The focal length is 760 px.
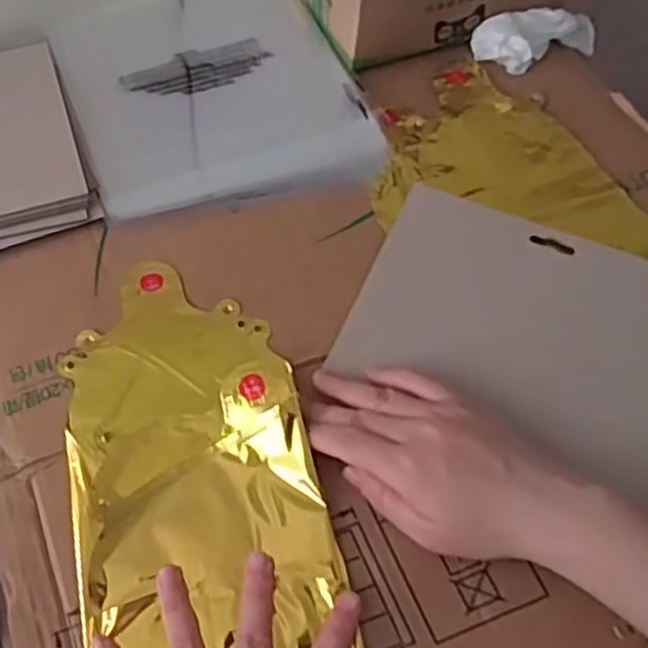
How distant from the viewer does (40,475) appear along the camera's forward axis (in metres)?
0.422

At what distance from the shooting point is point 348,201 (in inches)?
21.06

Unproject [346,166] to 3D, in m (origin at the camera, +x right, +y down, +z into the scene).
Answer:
(0.014, -0.113, 0.548)

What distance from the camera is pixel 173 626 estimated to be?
38.7 cm

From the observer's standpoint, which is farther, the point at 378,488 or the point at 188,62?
the point at 188,62

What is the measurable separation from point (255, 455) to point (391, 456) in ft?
0.244

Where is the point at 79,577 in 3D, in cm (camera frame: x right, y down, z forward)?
(-13.2, 13.7, 40.0)

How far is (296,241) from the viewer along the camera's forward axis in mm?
521

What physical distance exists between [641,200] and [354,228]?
7.76 inches

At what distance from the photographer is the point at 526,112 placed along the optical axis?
0.581 meters

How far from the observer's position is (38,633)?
15.28 inches

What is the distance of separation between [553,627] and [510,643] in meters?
0.025

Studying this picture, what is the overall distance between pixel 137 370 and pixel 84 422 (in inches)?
1.75

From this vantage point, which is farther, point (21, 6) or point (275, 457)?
point (21, 6)

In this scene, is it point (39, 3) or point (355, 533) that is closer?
point (355, 533)

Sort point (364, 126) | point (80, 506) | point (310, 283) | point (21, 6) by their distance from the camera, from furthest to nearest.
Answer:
point (21, 6) → point (364, 126) → point (310, 283) → point (80, 506)

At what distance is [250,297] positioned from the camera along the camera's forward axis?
0.494 metres

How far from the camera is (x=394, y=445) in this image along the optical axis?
40.9 cm

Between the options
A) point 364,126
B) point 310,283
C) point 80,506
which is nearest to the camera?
point 80,506

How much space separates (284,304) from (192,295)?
2.36 inches

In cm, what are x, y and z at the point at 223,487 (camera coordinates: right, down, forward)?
(-5.8, 9.1, 42.5)

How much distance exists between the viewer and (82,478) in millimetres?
421

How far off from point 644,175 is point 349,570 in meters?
0.343
